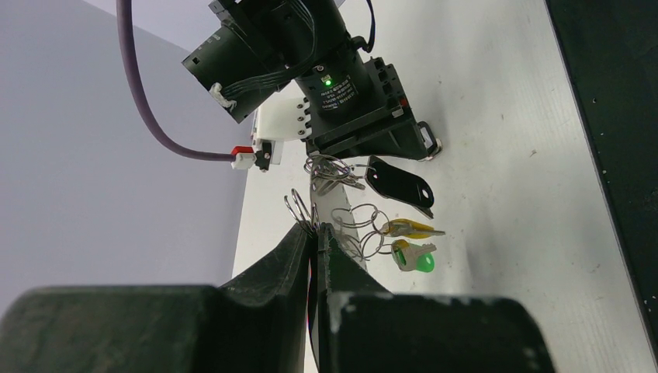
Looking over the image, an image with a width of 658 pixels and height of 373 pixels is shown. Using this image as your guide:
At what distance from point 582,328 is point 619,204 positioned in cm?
8.6

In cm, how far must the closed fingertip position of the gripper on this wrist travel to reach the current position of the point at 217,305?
11.1

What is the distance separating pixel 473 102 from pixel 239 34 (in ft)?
0.798

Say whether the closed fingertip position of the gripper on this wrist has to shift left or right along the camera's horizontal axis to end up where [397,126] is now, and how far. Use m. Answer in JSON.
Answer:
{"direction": "right", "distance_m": 0.066}

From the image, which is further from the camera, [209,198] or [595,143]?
[209,198]

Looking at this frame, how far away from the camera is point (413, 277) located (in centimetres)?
34.6

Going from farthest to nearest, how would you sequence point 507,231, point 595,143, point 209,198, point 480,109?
point 209,198 > point 480,109 > point 507,231 > point 595,143

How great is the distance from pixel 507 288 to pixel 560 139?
0.126 meters

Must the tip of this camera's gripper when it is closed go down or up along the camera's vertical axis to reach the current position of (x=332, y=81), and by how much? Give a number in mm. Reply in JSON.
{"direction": "up", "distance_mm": 100}

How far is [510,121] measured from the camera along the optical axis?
304 mm

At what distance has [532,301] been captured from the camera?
249mm

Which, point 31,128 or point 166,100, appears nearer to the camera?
point 31,128

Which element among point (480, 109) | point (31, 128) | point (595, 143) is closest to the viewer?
point (595, 143)

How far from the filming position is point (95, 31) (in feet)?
2.519

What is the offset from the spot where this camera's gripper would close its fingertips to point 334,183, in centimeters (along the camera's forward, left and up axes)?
(2.2, -0.9, 2.0)

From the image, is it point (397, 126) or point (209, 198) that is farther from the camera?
point (209, 198)

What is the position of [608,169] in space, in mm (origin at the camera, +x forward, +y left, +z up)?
(232, -197, 15)

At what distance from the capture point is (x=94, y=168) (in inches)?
27.17

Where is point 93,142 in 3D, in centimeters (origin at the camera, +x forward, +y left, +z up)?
(70.2, 49.3, 10.2)

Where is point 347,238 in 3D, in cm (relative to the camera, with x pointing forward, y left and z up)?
(16.1, -1.0, -2.3)

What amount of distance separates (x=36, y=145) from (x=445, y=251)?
2.484 feet

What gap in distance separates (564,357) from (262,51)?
0.288 meters

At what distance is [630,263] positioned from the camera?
0.209 m

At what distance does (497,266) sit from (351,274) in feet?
0.781

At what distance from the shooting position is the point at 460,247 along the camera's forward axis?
31.0cm

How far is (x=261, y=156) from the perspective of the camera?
1.040 feet

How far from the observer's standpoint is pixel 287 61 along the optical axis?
239 mm
